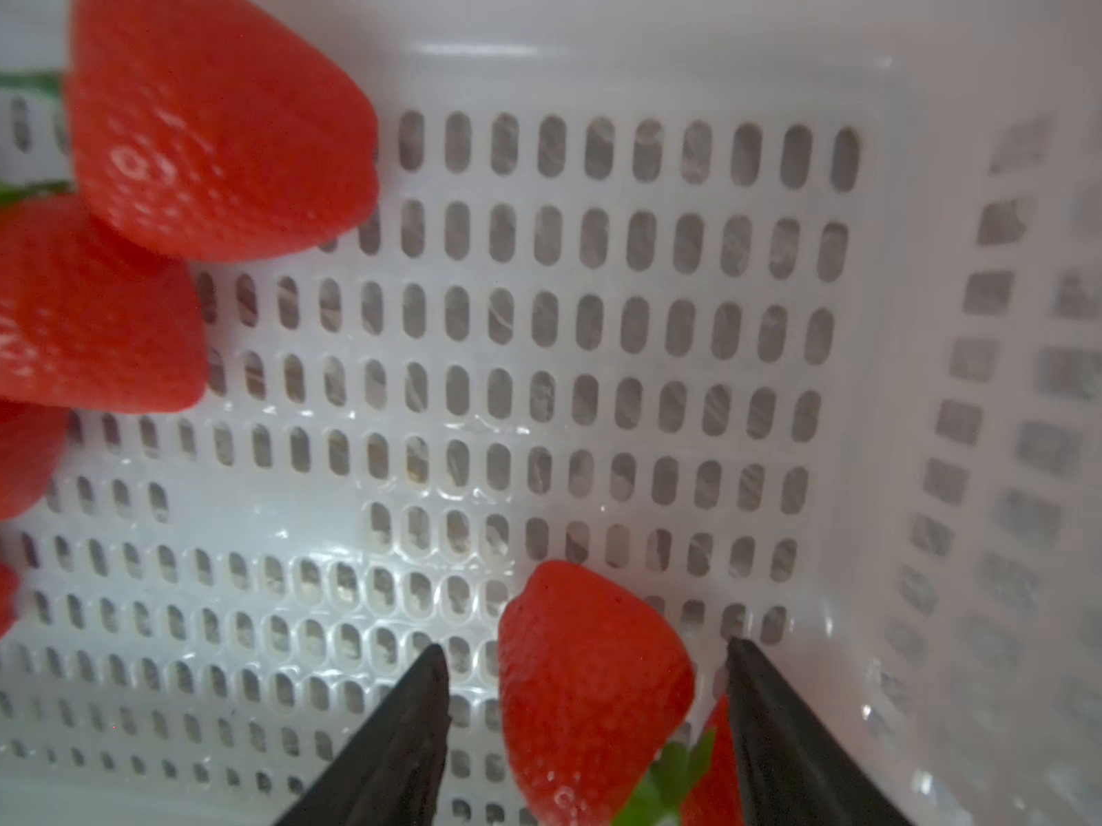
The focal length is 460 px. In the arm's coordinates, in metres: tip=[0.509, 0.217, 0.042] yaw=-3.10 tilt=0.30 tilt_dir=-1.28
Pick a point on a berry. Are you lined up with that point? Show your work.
Berry: at (592, 685)
Spot straight below the gripper: (596, 670)
Offset right in the picture ≈ 0.000 m
Offset up in the picture ≈ 0.012 m, ignoring height (the point only appears below the landing spot because of the viewpoint)
Picture right, in the arm's axes = (cos(yaw), sin(yaw)) = (cos(-3.10), sin(-3.10)) = (-0.999, -0.042)
Picture up, in the arm's axes = (-sin(yaw), cos(yaw)) = (0.042, -0.999)
Move = offset right × picture right + offset up × picture up = 0.000 × (-0.999, -0.042) + 0.012 × (0.042, -0.999) = (0.001, -0.012) m
New position = tip + move = (0.509, 0.217) + (0.001, -0.012) = (0.510, 0.205) m
Distance to move = √(0.001² + (-0.012)²) = 0.012 m
Lined up (within 0.02 m)? 0.012 < 0.02, so yes
